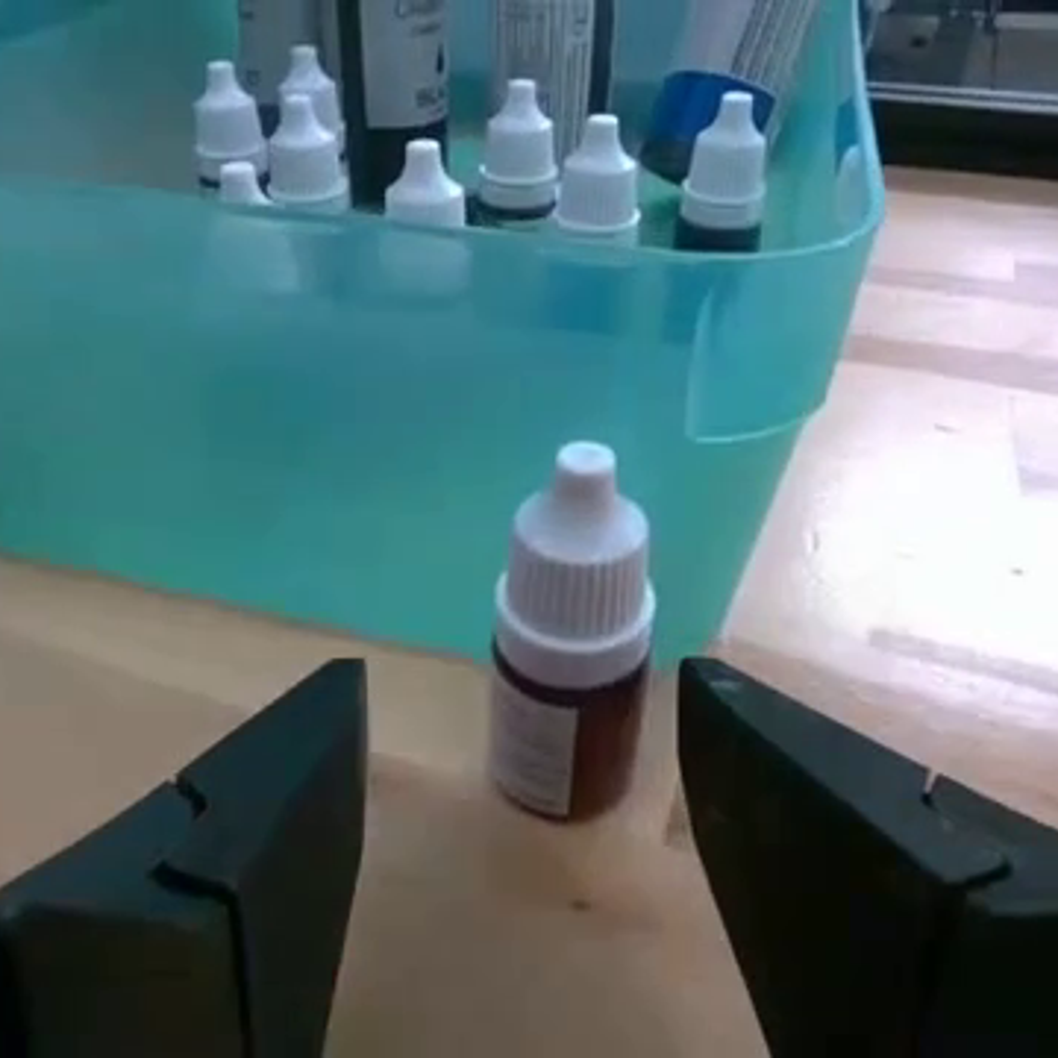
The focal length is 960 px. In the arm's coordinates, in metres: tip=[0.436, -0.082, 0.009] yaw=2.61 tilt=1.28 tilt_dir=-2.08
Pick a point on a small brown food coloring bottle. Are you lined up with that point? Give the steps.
Small brown food coloring bottle: at (571, 653)
Going straight down, the gripper lands at: (535, 692)
Offset right in the image ≈ 0.005 m
Offset up in the image ≈ -0.002 m
Image right, in the arm's axes = (cos(yaw), sin(yaw)) = (cos(2.61), sin(2.61)) = (-0.862, 0.507)
Image up, in the arm's axes = (-sin(yaw), cos(yaw)) = (-0.507, -0.862)
Move = offset right × image right + offset up × image up = 0.005 × (-0.862, 0.507) + (-0.002) × (-0.507, -0.862) = (-0.003, 0.004) m
New position = tip + move = (0.436, -0.082) + (-0.003, 0.004) = (0.433, -0.078) m
Distance to move = √((-0.003)² + 0.004²) = 0.005 m
Lined up (within 0.02 m)? 0.005 < 0.02, so yes
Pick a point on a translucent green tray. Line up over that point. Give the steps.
Translucent green tray: at (77, 354)
Going straight down, the gripper lands at: (535, 692)
Offset right in the image ≈ -0.059 m
Offset up in the image ≈ 0.044 m
Image right, in the arm's axes = (cos(yaw), sin(yaw)) = (cos(2.61), sin(2.61)) = (-0.862, 0.507)
Image up, in the arm's axes = (-sin(yaw), cos(yaw)) = (-0.507, -0.862)
Move = offset right × image right + offset up × image up = -0.059 × (-0.862, 0.507) + 0.044 × (-0.507, -0.862) = (0.029, -0.068) m
New position = tip + move = (0.436, -0.082) + (0.029, -0.068) = (0.465, -0.150) m
Distance to move = √(0.029² + (-0.068)²) = 0.074 m
Lined up before moving (within 0.02 m)? 0.074 ≥ 0.02, so no
